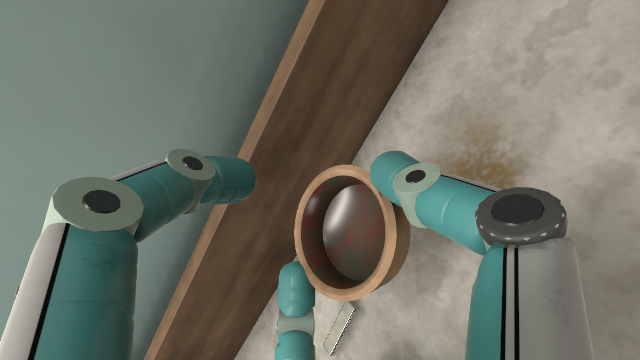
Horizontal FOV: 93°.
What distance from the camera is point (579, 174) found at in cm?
14.8

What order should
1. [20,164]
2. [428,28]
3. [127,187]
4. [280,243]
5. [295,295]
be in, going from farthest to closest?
[280,243]
[428,28]
[20,164]
[295,295]
[127,187]

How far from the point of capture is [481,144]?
0.181 meters

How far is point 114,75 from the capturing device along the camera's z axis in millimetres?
171

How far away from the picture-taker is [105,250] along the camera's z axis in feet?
0.200

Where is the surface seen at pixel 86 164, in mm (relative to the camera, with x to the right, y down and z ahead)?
(-143, -9, 188)

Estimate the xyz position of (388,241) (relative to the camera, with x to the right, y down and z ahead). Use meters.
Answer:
(0.026, 0.023, 0.117)

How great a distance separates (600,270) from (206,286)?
241mm

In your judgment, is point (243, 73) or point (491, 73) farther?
point (243, 73)

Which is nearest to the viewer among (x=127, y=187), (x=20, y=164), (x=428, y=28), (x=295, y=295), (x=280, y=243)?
(x=127, y=187)

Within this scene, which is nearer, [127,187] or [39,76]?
[127,187]

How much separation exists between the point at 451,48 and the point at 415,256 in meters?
0.140

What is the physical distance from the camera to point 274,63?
21.6 cm

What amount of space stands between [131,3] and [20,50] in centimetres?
5.5

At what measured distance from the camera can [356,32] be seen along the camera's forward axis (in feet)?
0.609

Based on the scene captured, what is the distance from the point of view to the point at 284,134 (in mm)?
199

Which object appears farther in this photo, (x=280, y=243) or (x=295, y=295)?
(x=280, y=243)

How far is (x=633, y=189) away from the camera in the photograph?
134 millimetres

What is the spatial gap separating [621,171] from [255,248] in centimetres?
22.4

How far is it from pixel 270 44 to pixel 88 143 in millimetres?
128

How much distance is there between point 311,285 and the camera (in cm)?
14.6

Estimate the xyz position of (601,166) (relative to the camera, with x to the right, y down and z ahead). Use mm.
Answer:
(131, -6, 143)

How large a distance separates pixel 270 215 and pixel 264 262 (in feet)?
0.172
